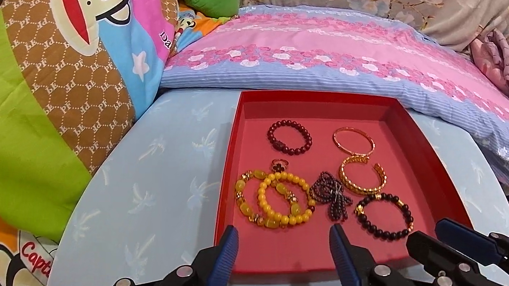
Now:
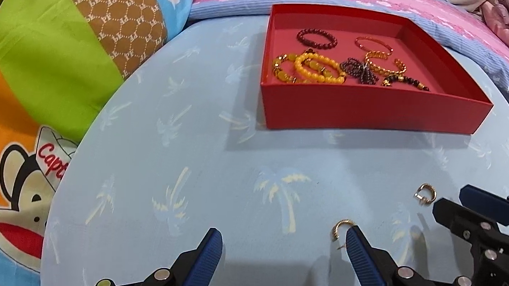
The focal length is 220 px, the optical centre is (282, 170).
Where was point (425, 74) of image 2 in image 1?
[408, 177]
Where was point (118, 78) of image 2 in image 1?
[85, 175]
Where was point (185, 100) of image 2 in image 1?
[149, 226]
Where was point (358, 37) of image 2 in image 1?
[337, 129]
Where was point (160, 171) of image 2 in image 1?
out of view
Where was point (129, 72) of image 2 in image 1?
[96, 166]
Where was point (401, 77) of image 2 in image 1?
[378, 195]
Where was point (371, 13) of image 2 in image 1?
[354, 96]
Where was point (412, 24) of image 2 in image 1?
[400, 105]
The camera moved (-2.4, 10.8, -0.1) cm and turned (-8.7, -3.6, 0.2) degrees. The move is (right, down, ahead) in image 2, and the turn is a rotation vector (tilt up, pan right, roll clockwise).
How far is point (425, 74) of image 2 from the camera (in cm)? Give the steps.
Match in image 1: (408, 177)
Lens distortion: too large to triangulate
Depth by eye ≈ 24.5 cm
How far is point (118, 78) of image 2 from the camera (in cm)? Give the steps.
Match in image 1: (85, 175)
Lens distortion: too large to triangulate
Depth by eye ≈ 23.5 cm
